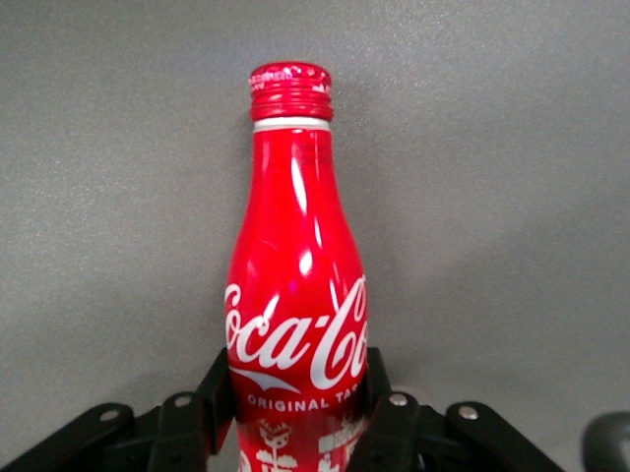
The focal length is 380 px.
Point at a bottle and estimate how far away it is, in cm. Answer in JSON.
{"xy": [296, 302], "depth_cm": 10.8}
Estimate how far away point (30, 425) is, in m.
0.163
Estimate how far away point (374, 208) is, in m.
0.159
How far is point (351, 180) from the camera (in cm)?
15.7
